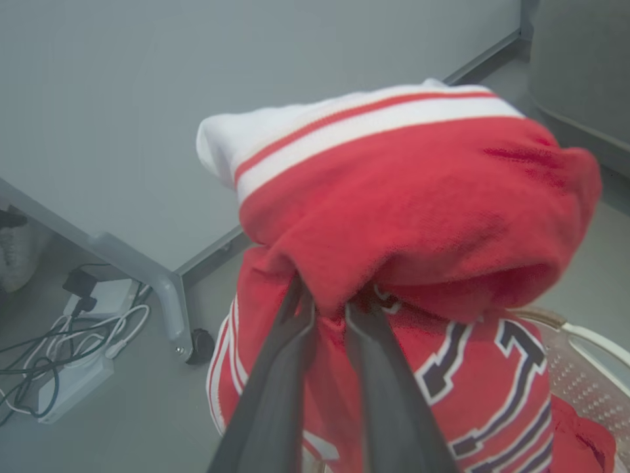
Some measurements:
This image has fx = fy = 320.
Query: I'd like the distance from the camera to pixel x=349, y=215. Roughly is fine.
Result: About 7 centimeters.
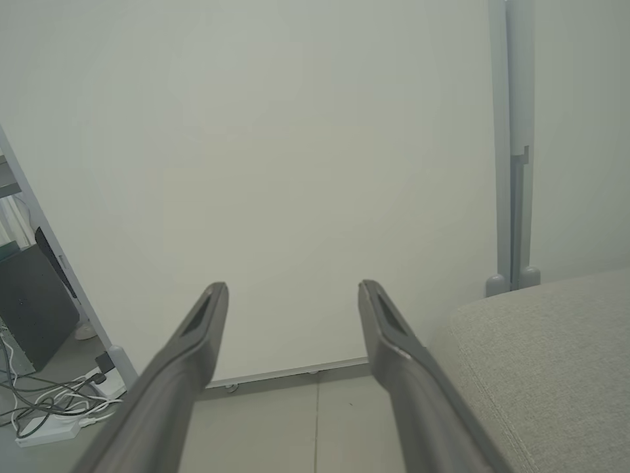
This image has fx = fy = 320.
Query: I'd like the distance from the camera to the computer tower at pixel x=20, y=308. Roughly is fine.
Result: About 120 centimeters.
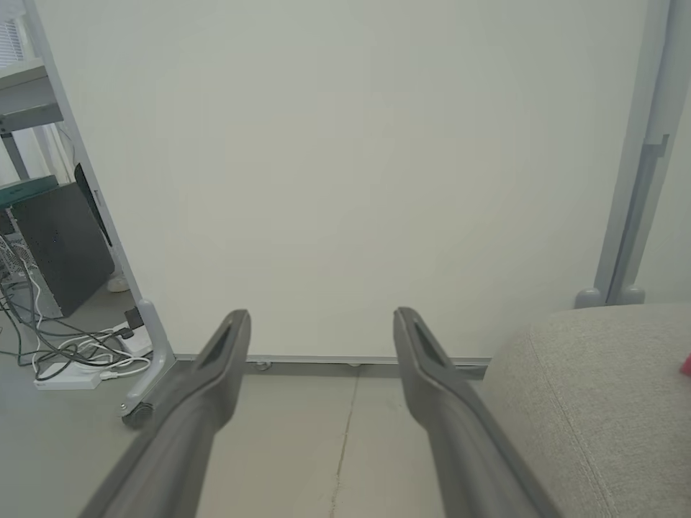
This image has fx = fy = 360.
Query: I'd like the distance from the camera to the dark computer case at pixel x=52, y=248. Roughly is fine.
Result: About 125 centimeters.
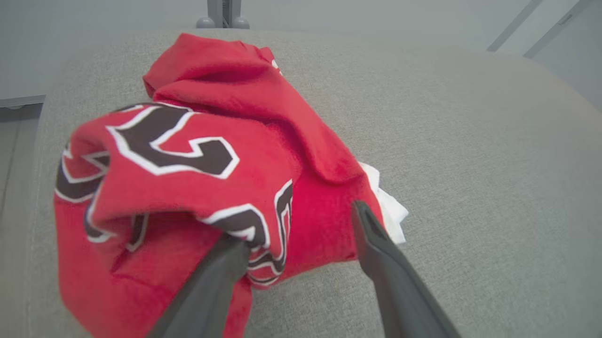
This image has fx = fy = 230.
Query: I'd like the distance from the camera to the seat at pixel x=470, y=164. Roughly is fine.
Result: About 23 centimeters.
